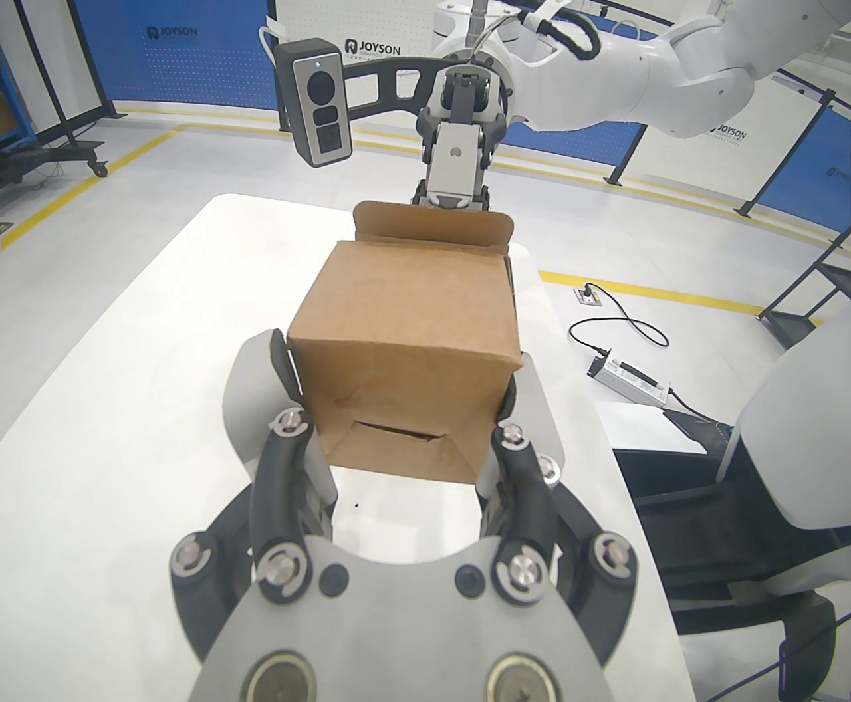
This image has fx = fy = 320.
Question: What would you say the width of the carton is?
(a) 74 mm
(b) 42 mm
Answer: a

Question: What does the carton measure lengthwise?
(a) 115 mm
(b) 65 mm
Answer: a

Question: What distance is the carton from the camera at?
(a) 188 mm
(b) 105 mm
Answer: b

